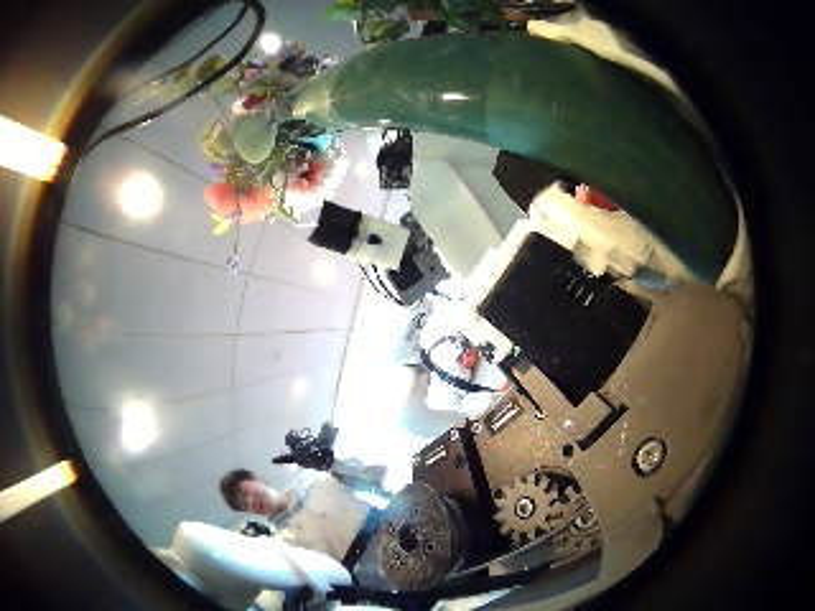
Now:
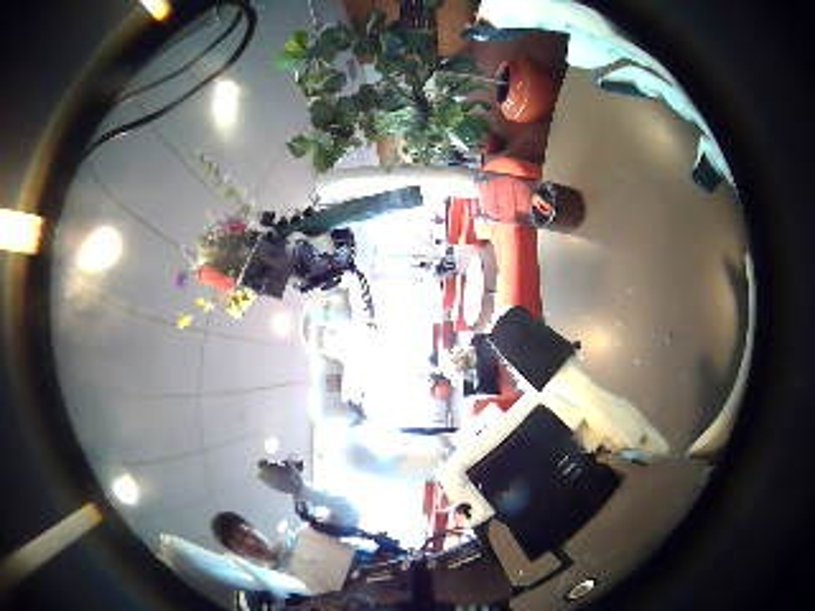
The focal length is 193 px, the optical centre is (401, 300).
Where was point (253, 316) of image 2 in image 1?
[298, 260]
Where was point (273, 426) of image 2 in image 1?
[310, 366]
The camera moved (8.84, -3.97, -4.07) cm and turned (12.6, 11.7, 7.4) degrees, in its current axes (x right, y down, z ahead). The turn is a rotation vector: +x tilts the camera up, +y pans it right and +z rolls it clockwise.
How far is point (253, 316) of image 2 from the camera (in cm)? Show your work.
Match in image 1: (298, 260)
Lens distortion: too large to triangulate
Depth by eye ≈ 174.2 cm
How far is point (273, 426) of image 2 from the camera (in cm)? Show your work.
Match in image 1: (310, 366)
Lens distortion: too large to triangulate
Depth by eye ≈ 178.6 cm
